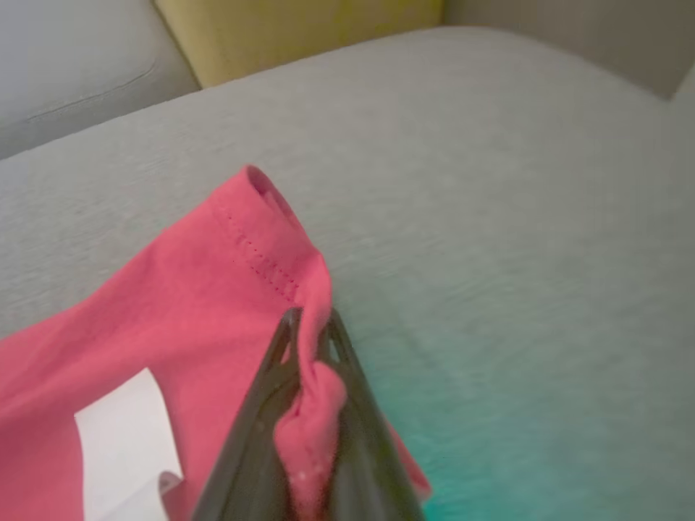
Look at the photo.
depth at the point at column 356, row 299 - 13.4 centimetres
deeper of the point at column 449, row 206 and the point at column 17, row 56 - The point at column 17, row 56
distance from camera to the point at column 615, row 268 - 14.1 centimetres
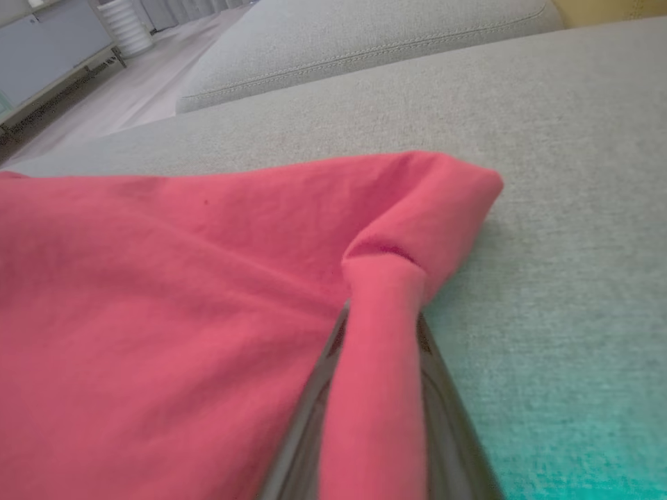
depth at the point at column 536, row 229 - 10.3 centimetres
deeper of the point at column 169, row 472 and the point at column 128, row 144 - The point at column 128, row 144
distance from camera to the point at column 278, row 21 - 53.3 centimetres
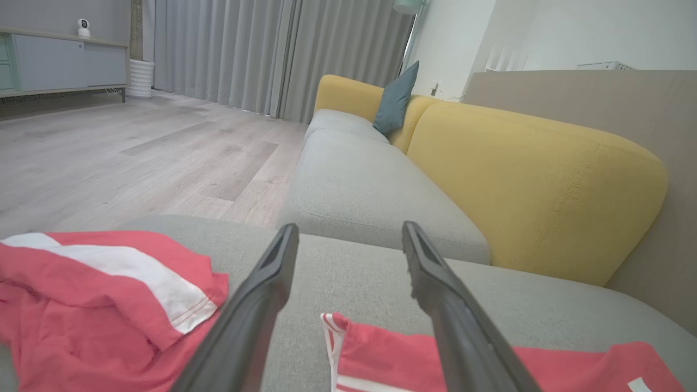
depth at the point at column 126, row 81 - 230.3 centimetres
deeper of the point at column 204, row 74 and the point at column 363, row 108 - The point at column 204, row 74
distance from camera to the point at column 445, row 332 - 6.8 centimetres
